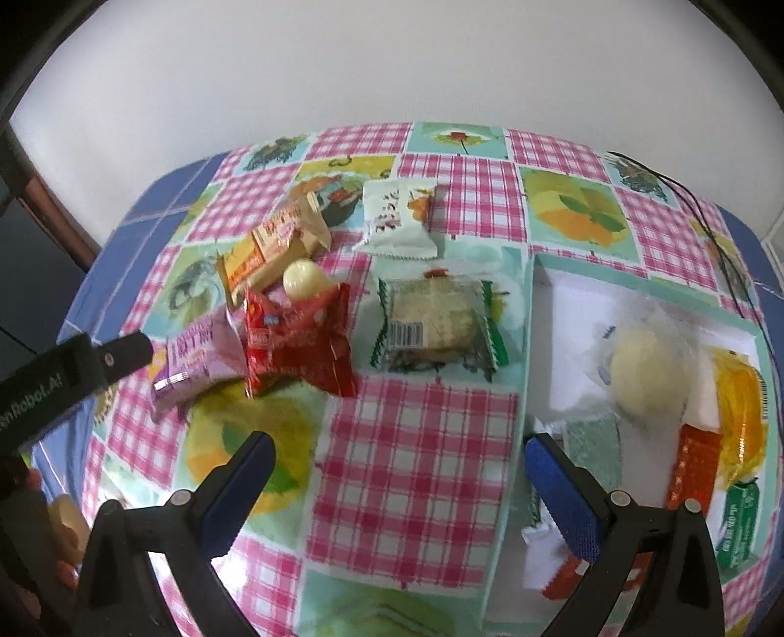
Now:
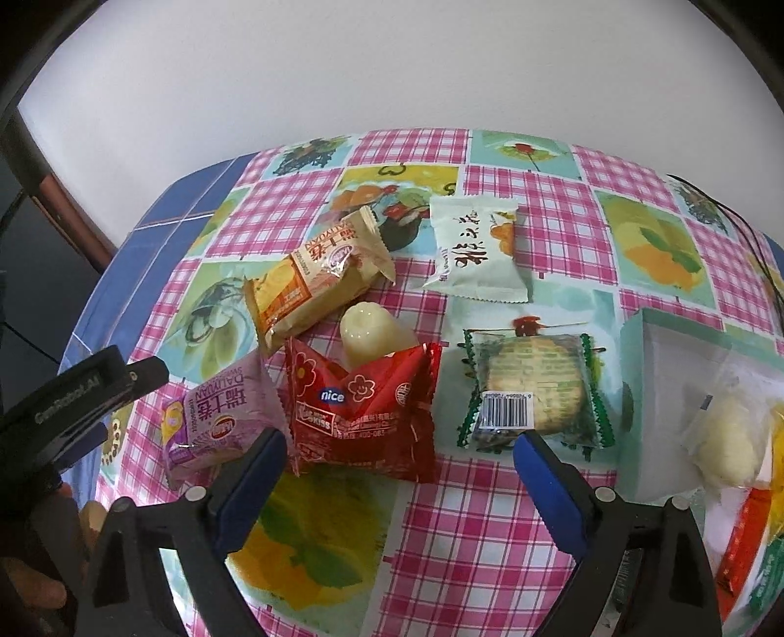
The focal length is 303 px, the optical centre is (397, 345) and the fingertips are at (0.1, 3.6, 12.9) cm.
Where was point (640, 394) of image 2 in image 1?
[529, 323]
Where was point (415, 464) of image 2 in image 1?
[336, 377]
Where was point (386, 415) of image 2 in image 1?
[307, 331]
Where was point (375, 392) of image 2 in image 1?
[300, 317]
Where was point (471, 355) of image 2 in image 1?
[382, 297]
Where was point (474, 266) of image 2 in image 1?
[390, 231]
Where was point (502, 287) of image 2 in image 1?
[414, 247]
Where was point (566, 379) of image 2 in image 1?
[457, 309]
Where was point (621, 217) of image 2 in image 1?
[541, 187]
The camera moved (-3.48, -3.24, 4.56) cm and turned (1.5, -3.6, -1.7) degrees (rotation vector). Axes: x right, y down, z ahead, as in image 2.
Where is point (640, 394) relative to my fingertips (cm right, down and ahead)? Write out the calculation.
In image 1: (529, 323)
Lens distortion: too large to triangulate
Depth by eye ≈ 11.3 cm
Right of the camera ≈ 12.1 cm
Down from the camera ≈ 2.5 cm
From the fingertips = (right, down, depth) − fingertips = (12.1, 2.5, 11.3) − (0.1, 3.6, 12.9) = (12.0, -1.1, -1.6) cm
Between the fingers? no
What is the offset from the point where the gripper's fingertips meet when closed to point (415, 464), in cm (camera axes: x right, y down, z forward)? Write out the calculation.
In image 1: (336, 377)
Lens distortion: too large to triangulate
Depth by eye ≈ 13.4 cm
Right of the camera ≈ 0.8 cm
Down from the camera ≈ 5.6 cm
From the fingertips = (right, down, depth) − fingertips = (0.8, 5.6, 13.4) − (0.1, 3.6, 12.9) = (0.7, 2.0, 0.5) cm
Between the fingers? no
